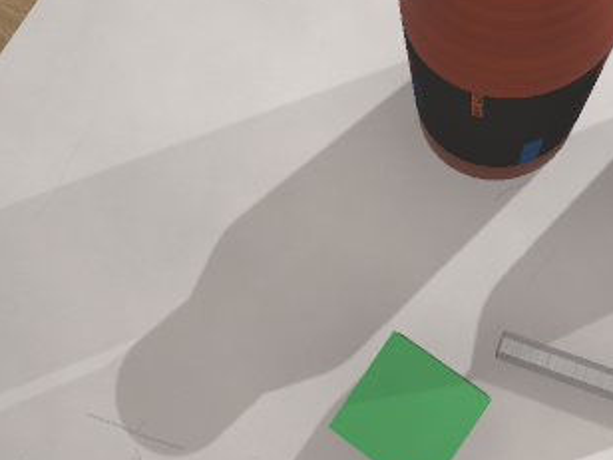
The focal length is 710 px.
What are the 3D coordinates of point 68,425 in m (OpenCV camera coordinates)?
(-0.073, 0.060, 0.221)

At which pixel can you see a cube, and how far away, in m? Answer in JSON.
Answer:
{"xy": [410, 413], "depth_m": 0.172}

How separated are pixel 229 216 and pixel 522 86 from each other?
0.112 metres

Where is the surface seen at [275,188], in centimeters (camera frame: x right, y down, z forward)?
(-1.0, -1.3, 22.1)

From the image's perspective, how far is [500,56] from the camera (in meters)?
0.127

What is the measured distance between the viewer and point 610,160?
0.200 metres

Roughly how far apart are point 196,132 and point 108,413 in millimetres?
91

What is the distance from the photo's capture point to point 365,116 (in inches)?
8.60

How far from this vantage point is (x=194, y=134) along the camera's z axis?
23.0cm

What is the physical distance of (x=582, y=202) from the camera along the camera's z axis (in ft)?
0.656

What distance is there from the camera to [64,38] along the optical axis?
24.6cm

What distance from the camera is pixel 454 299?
0.666ft

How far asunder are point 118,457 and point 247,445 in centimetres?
4.0

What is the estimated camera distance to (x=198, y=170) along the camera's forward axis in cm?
22.7
